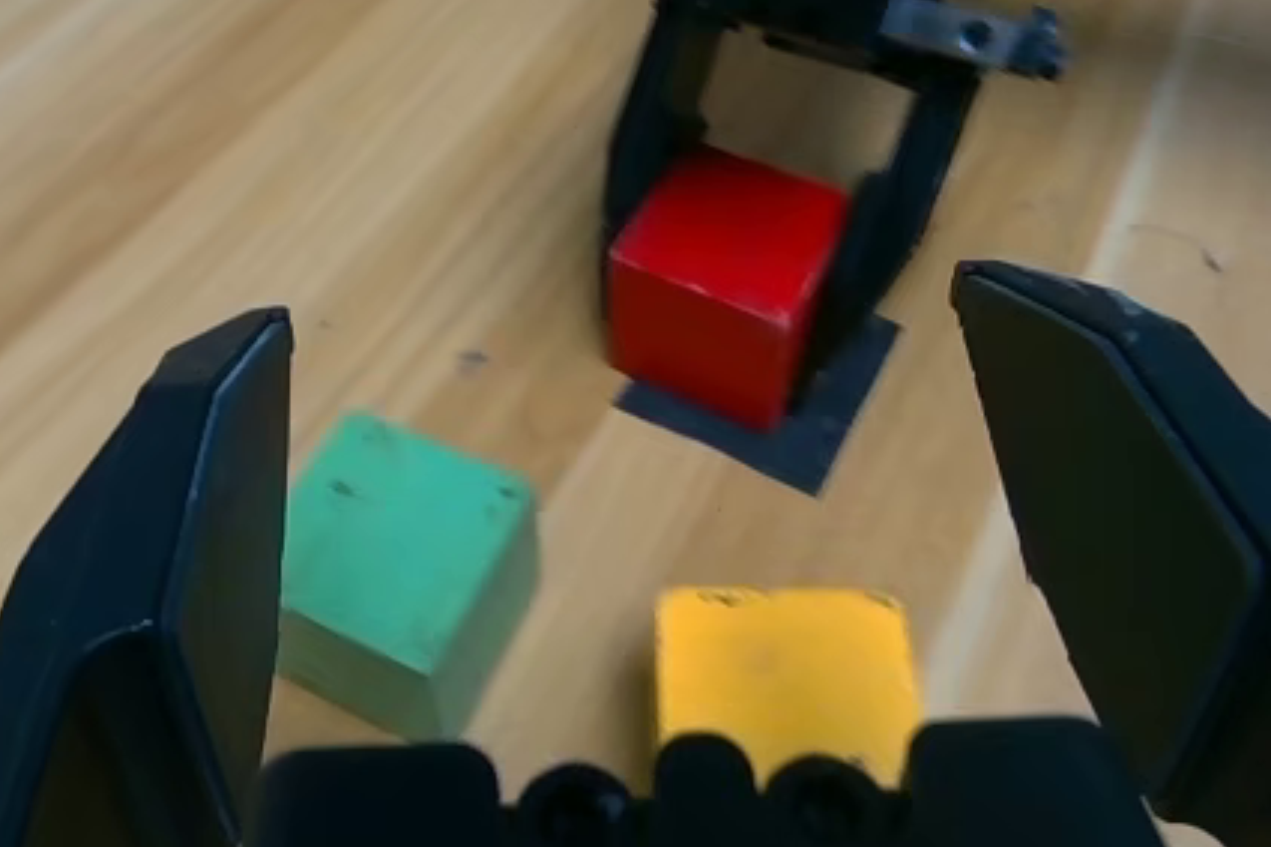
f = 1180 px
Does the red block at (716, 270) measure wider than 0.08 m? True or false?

False.

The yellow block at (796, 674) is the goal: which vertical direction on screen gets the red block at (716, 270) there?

Down.

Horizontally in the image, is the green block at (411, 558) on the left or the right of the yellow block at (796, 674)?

Left.

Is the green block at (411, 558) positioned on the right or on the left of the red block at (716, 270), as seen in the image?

Left.

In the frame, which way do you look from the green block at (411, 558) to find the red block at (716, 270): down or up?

Up.

